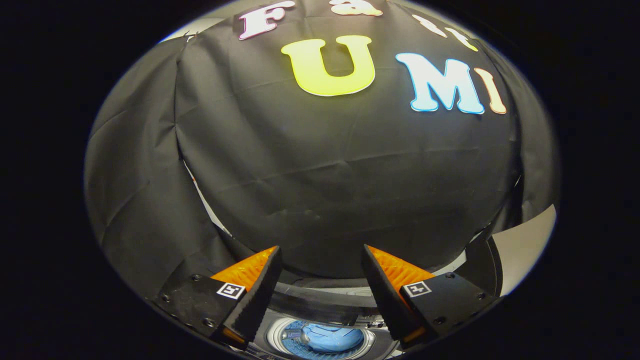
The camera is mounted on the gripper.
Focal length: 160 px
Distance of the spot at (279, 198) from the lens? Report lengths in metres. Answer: 0.628
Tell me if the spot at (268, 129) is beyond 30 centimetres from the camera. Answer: yes
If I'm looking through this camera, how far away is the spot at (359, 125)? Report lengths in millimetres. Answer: 523
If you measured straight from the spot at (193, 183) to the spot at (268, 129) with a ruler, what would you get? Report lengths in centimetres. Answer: 38.0
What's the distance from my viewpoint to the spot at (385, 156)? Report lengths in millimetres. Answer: 562
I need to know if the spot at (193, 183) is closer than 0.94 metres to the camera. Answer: yes
